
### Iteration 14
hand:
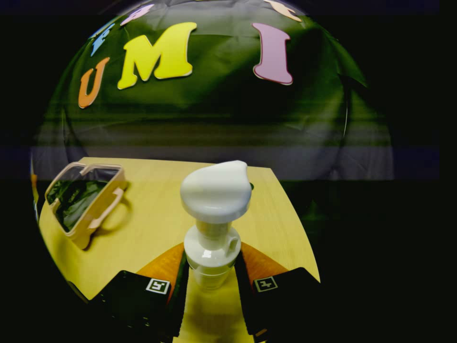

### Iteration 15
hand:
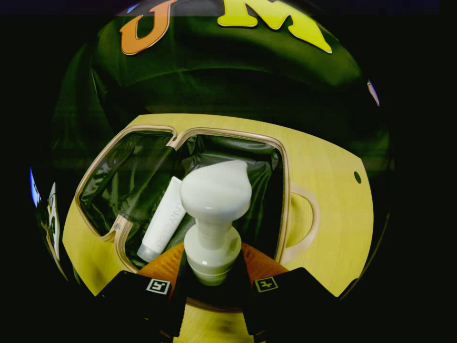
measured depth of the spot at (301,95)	18.6 inches.
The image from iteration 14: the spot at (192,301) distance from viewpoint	6.3 inches.
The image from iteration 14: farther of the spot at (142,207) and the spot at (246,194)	The spot at (142,207).
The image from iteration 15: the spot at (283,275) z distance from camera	2.6 inches.
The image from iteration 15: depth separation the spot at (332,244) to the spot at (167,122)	10.7 inches.
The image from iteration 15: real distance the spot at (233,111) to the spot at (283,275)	24.6 inches.
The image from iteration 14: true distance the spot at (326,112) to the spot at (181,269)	31.5 inches.
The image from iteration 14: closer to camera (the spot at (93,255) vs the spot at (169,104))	The spot at (93,255).
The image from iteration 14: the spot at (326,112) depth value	22.7 inches.
